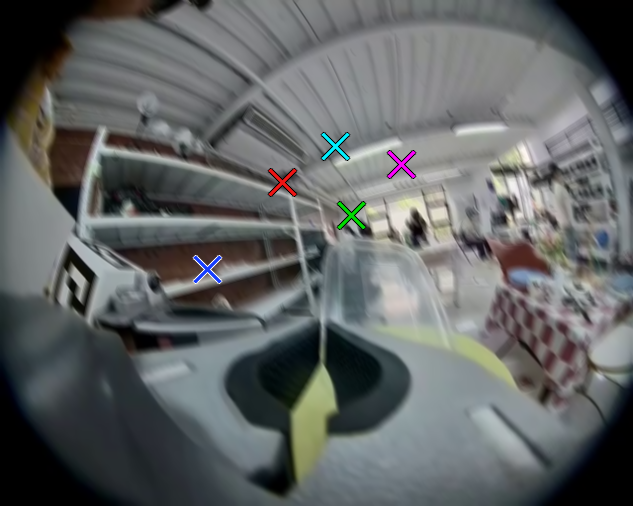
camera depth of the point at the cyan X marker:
265 cm.
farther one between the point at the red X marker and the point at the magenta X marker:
The point at the magenta X marker.
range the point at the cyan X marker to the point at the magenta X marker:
233 cm.
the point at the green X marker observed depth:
600 cm.
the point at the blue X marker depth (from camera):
143 cm.
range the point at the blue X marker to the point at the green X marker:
545 cm.
